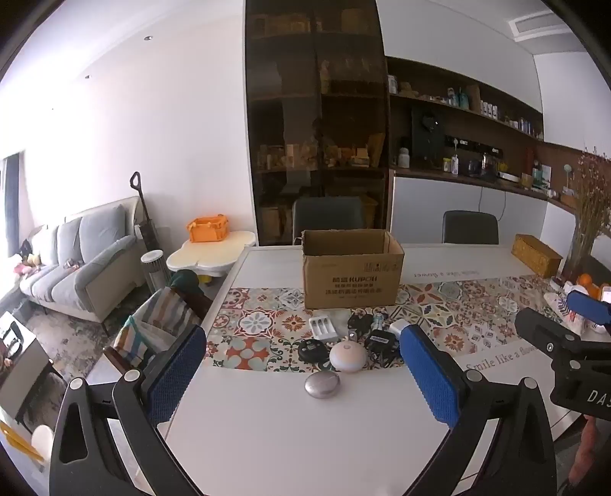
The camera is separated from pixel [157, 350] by 429 millimetres.
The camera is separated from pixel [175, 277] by 608 millimetres.
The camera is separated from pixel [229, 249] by 1527 millimetres.
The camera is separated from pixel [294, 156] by 1330 millimetres.
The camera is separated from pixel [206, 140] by 1545 millimetres.
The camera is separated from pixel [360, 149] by 1362 millimetres.
